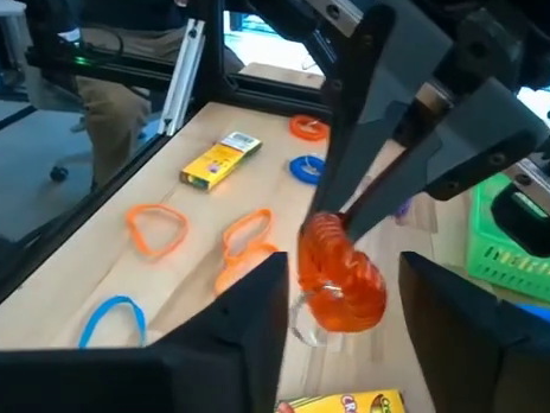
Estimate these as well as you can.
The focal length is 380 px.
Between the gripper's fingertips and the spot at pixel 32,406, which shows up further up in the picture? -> the gripper's fingertips
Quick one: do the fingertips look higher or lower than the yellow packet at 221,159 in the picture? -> lower
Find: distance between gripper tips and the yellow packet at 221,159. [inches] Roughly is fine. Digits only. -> 13
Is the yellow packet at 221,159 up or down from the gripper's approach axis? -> down
